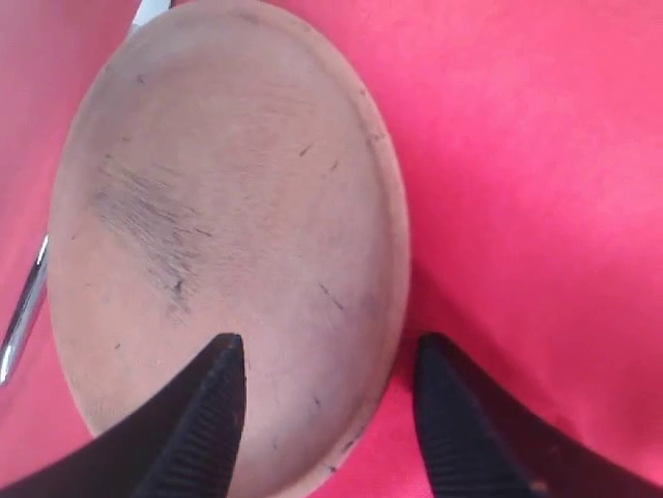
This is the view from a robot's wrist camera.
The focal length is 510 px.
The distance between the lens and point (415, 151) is 12 centimetres.
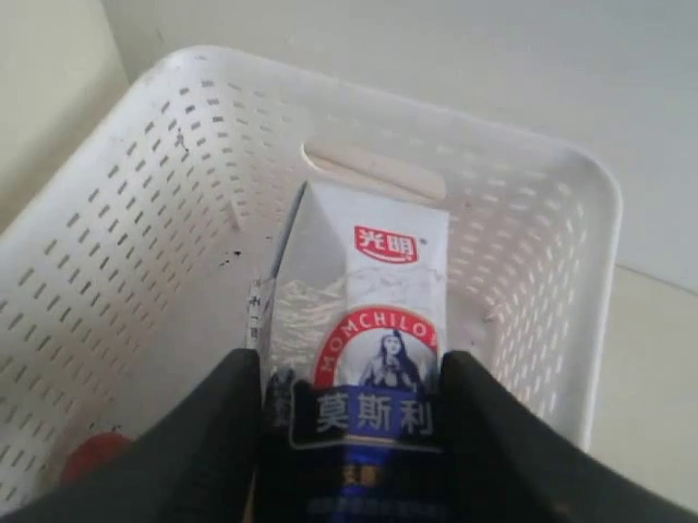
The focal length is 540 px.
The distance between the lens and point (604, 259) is 14 centimetres.
